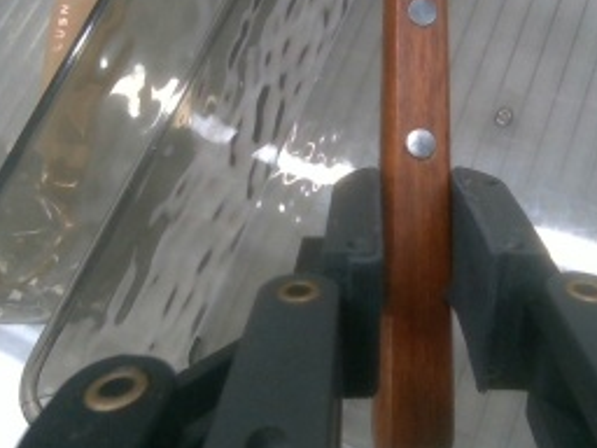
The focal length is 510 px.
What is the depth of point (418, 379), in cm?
8.4
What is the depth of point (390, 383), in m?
0.084
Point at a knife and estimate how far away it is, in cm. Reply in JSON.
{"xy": [413, 402], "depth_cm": 8.3}
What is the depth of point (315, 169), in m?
0.192
